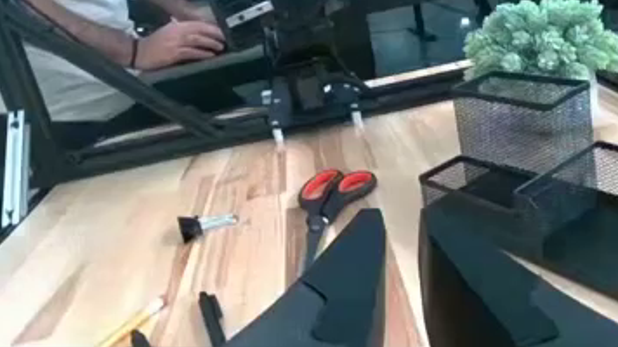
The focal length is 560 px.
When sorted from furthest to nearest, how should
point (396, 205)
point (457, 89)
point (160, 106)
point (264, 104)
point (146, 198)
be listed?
1. point (264, 104)
2. point (160, 106)
3. point (146, 198)
4. point (396, 205)
5. point (457, 89)

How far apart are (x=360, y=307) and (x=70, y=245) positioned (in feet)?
1.912

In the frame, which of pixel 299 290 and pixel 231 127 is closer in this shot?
pixel 299 290

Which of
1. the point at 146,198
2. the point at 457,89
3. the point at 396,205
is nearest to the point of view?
the point at 457,89

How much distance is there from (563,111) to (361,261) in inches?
14.70

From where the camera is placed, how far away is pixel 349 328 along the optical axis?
0.063 m

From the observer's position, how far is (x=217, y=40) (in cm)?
103.5

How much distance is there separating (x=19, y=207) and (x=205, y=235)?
0.283 metres

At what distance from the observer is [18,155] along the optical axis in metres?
0.713

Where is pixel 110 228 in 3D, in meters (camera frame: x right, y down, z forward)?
(-0.204, 0.055, 0.607)

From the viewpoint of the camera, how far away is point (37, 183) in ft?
2.504

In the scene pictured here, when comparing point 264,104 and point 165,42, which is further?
point 165,42

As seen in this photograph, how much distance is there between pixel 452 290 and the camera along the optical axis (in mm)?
80

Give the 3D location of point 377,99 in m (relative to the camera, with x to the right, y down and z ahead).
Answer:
(0.096, -0.103, 0.772)

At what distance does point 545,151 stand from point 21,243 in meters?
0.530

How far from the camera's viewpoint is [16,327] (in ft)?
1.546

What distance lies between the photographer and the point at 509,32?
53.4 cm

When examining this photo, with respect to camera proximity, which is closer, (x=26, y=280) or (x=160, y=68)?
(x=26, y=280)

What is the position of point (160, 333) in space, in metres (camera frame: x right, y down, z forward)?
(-0.104, 0.113, 0.418)

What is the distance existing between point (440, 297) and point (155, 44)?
994 millimetres

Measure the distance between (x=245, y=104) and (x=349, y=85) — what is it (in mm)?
216

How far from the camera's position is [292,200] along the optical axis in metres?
0.570

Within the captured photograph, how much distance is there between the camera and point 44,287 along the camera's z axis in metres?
0.521
